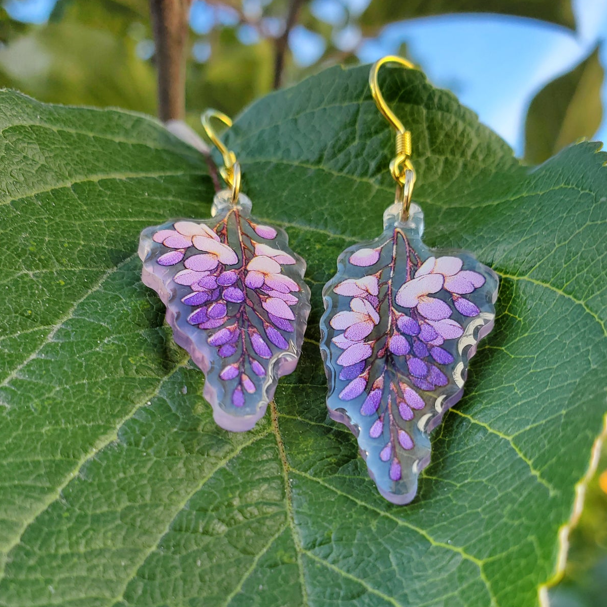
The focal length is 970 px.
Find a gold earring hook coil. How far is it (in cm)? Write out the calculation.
Location: (402, 133)
Endpoints: (384, 55), (407, 215)
Apparent size = sqrt((407 - 384)^2 + (215 - 55)^2) = 162 px
True size: about 1.9 cm
Depth = focal length * true size / apparent size = 970 * 1.9 / 162 = 11.4 cm
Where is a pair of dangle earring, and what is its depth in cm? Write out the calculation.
Location: (403, 329)
Endpoints: (391, 501), (410, 63)
Apparent size = sqrt((410 - 391)^2 + (501 - 63)^2) = 438 px
True size: about 4.5 cm
Depth = focal length * true size / apparent size = 970 * 4.5 / 438 = 10.0 cm
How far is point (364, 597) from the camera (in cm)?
8.5
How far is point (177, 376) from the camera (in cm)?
9.6
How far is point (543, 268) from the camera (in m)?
0.10
